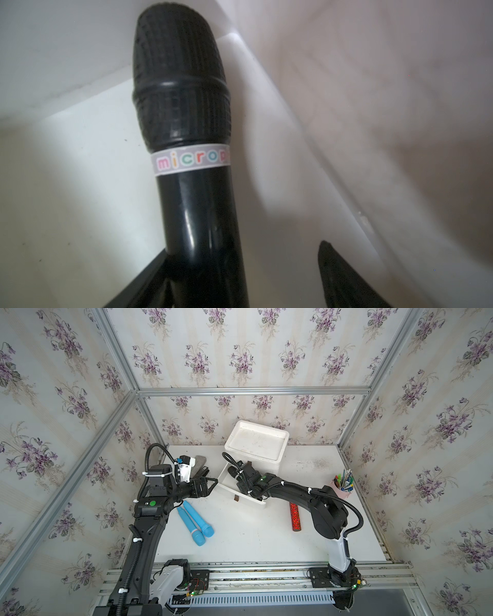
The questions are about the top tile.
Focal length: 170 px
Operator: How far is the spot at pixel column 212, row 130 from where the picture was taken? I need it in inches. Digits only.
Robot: 3.2
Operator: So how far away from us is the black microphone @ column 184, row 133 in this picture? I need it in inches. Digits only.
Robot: 3.0
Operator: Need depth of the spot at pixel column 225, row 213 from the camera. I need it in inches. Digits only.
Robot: 3.2
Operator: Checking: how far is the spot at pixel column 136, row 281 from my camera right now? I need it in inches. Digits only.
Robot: 2.6
